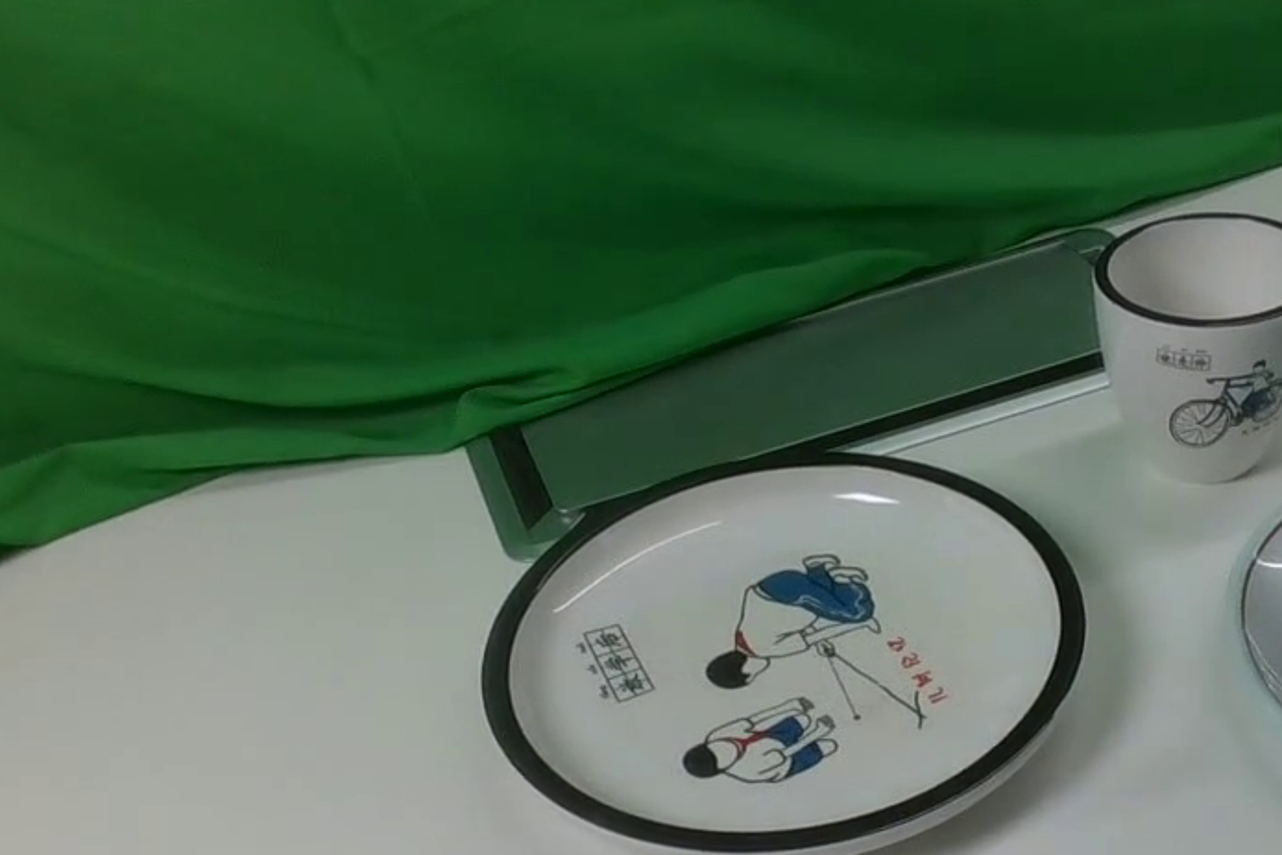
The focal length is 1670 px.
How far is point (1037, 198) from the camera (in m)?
0.738
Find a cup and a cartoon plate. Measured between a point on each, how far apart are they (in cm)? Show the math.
Cup: at (1216, 274), depth ≈ 58.6 cm
Cartoon plate: at (782, 662), depth ≈ 53.6 cm
Offset in the image plane ≈ 20.2 cm
Depth offset = 58.6 − 53.6 = 5.0 cm
Straight-line distance = √(offset in the image plane² + depth offset²) = √(20.2² + 5.0²) = 20.8 cm
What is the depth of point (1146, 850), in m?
0.467
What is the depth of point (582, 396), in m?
0.676
